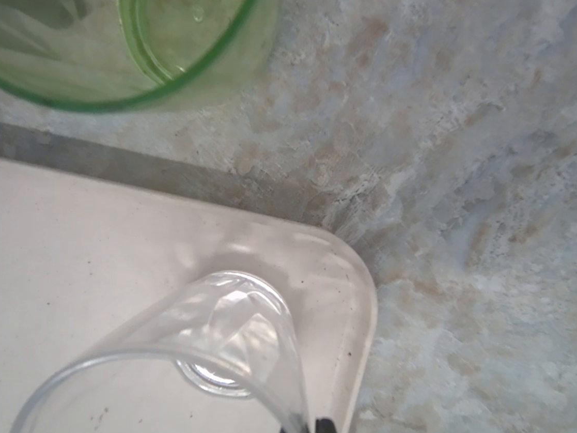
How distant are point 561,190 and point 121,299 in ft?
0.635

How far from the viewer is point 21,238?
15.5 cm

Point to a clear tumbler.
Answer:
(213,318)

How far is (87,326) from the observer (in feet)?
0.528

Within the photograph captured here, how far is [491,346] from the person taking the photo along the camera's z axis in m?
0.153

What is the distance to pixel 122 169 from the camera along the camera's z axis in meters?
0.150

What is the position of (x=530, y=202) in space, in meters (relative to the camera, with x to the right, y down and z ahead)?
(0.101, -0.005, 0.141)

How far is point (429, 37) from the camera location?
0.437ft

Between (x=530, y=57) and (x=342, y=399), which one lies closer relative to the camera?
(x=530, y=57)

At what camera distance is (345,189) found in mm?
145

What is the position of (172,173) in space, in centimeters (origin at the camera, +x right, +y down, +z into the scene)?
(-4.8, -1.6, 14.9)

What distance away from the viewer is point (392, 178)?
14.3cm

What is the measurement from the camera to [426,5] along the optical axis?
0.131 m

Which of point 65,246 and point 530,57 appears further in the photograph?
point 65,246

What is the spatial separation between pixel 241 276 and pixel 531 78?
13.7 centimetres

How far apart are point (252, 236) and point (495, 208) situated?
10.3 centimetres

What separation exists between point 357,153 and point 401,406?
4.54 inches
